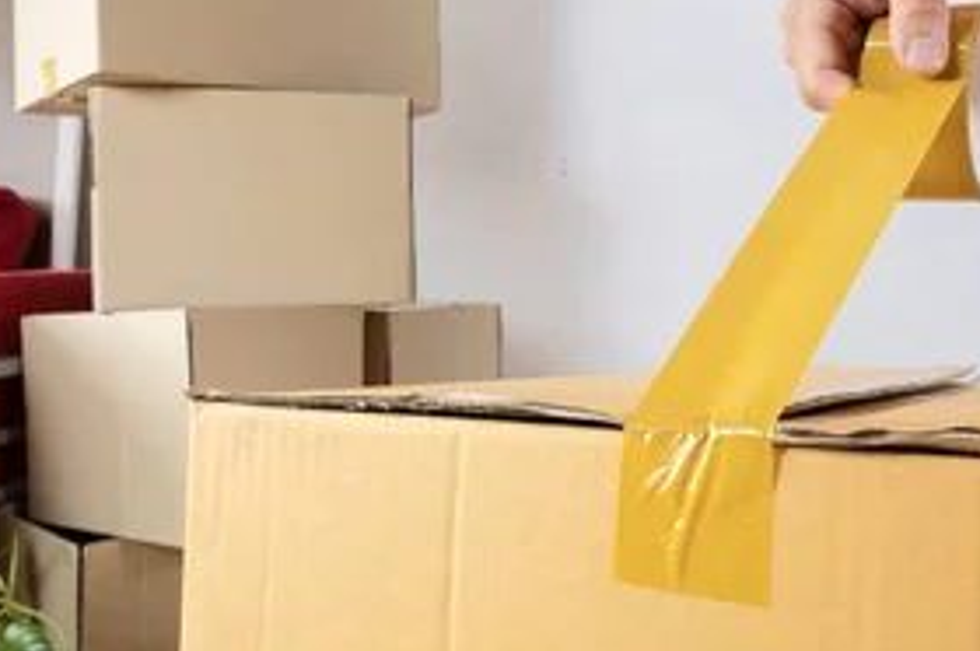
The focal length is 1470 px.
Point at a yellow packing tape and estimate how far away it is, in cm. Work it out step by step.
Position in the image: (796, 309)
Edge pixels: (635, 582), (978, 8)
Size in pixels = √((978 - 635)² + (582 - 8)²) = 669 px
Physical size ≈ 23.7 cm
Distance = focal length · physical size / size in pixels = 1470 · 23.7 / 669 = 52.1 cm
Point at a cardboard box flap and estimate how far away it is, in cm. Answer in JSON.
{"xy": [883, 411], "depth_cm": 52.5}
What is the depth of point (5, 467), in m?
1.466
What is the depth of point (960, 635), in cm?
46.0
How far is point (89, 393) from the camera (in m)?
1.362
